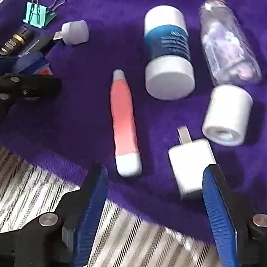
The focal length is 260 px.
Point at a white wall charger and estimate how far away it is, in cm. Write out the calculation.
Position in the image: (190, 165)
Edges: (177, 187), (200, 138)
Size in the image = sqrt((200 - 177)^2 + (187 - 138)^2) = 54 px
Physical size: about 3.3 cm
Depth = focal length * physical size / size in the image = 260 * 3.3 / 54 = 15.9 cm
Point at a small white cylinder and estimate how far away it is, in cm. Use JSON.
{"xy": [226, 115], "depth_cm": 16.1}
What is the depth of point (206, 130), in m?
0.168
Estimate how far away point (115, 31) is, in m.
0.253
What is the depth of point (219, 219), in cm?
8.6
